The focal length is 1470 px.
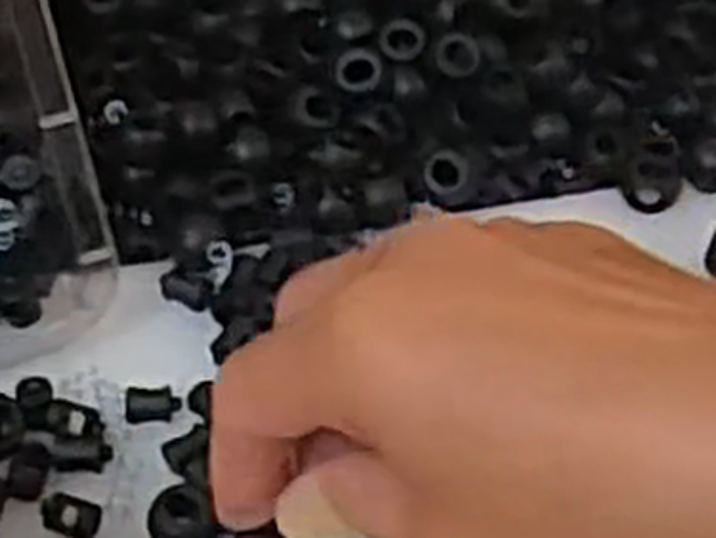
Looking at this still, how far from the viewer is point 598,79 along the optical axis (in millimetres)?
471

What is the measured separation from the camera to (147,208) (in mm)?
445

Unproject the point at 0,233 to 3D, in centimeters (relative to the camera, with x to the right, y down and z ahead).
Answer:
(-9.4, -0.9, 38.1)

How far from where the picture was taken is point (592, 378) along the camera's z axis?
0.793 ft

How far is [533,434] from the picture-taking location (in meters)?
0.243

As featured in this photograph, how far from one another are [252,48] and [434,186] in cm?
7.5

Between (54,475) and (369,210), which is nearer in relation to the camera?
(54,475)

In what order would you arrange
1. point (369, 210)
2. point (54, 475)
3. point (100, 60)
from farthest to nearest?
1. point (100, 60)
2. point (369, 210)
3. point (54, 475)

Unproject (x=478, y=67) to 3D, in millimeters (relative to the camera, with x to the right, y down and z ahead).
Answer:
(37, -62, 453)

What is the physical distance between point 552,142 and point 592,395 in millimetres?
231

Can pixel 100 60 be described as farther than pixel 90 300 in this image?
Yes

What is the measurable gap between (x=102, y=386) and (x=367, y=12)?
0.511 ft

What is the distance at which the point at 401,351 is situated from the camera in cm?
25.5

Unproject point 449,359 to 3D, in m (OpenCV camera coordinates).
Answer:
(0.016, 0.015, 0.251)

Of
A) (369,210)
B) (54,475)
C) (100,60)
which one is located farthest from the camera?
(100,60)

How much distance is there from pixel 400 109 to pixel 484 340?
0.682 ft

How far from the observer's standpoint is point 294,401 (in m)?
0.277

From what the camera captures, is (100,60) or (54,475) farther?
(100,60)

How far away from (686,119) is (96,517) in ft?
0.757

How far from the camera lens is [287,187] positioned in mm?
444

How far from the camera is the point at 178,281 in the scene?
0.416m

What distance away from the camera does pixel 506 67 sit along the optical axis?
0.462 metres

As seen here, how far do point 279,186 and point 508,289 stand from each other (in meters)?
0.194
